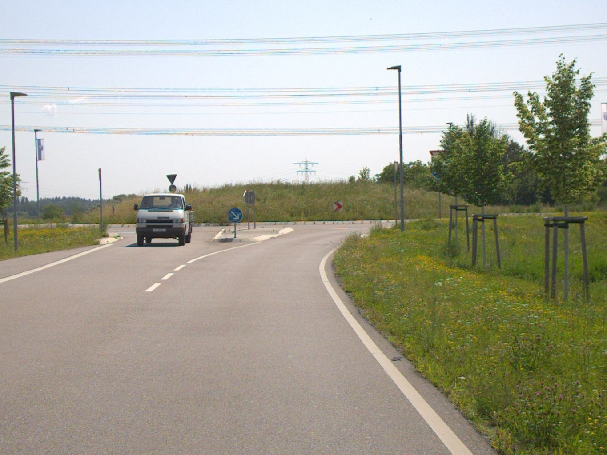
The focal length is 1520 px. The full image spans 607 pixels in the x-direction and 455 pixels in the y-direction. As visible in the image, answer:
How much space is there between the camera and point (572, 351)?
14.1 m

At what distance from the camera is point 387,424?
34.4ft

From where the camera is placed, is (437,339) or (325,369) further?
(437,339)

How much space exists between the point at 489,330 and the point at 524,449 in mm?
7809

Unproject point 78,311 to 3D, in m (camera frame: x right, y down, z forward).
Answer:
(-3.09, 1.15, 20.93)

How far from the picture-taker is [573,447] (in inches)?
375

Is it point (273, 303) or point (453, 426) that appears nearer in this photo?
point (453, 426)

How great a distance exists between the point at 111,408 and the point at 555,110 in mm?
17031

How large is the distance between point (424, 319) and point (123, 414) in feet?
25.1

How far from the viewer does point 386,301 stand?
77.2 feet

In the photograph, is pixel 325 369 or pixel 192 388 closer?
pixel 192 388

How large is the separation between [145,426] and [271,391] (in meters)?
2.04

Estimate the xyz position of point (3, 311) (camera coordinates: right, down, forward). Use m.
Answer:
(-4.14, 1.15, 20.94)

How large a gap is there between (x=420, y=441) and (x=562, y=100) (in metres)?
17.3

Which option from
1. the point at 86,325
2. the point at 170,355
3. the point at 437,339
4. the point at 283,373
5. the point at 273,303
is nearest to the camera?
the point at 283,373

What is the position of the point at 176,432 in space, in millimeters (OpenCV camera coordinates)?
(-834, 1336, 9977)

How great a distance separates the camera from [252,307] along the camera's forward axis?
2227cm

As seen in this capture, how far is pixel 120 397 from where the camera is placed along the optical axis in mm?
11715

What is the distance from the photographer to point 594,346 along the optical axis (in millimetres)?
14022

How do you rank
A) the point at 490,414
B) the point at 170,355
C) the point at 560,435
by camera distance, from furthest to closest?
the point at 170,355 > the point at 490,414 > the point at 560,435

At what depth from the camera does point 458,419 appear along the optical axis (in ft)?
35.0

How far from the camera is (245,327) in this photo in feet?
61.5

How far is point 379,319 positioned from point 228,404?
9051 mm
